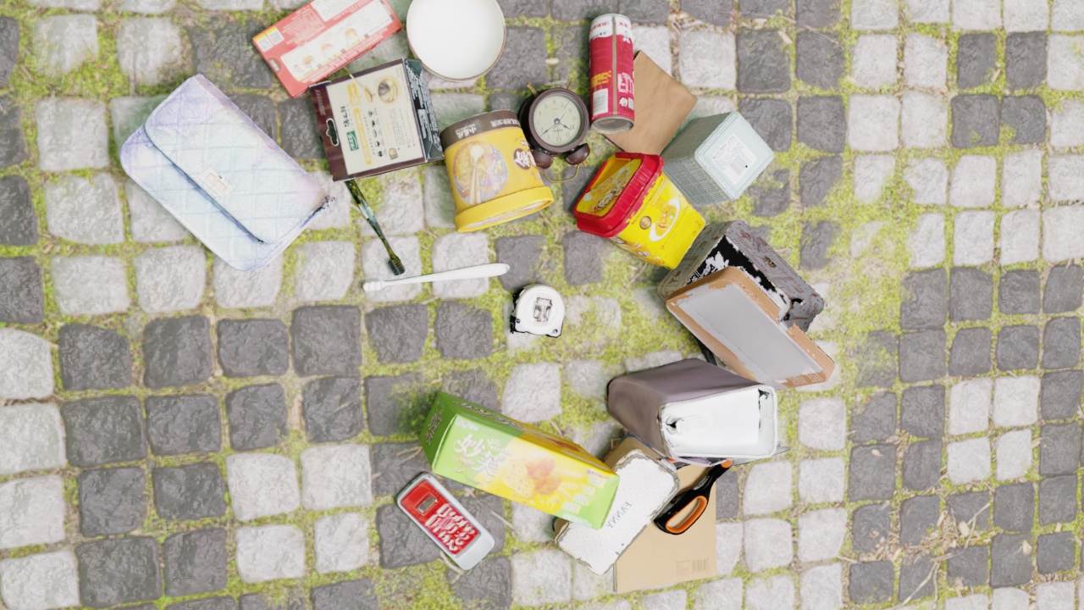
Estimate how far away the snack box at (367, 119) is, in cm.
87.7
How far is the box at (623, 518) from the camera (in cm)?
98.6
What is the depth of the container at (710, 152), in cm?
96.5
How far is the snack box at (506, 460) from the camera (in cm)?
91.6
